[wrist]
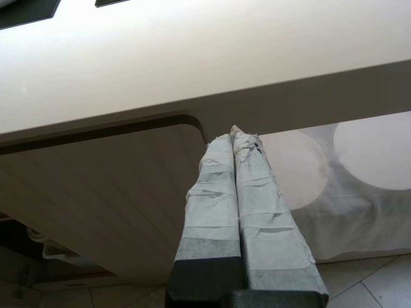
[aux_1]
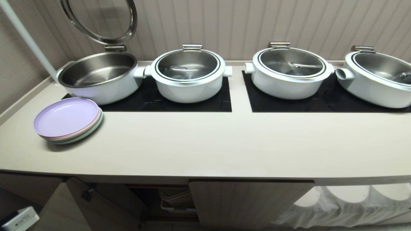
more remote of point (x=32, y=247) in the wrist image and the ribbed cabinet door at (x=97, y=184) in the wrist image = point (x=32, y=247) in the wrist image
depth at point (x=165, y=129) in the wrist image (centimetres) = 35.5
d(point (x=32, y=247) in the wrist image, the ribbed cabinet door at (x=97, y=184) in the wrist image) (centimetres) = 87.9
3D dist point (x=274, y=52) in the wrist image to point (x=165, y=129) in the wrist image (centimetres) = 15.9
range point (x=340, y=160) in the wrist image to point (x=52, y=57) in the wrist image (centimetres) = 63.5
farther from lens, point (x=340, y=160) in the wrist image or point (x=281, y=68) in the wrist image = point (x=340, y=160) in the wrist image
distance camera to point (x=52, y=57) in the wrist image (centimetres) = 44.0
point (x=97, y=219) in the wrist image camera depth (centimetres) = 56.0
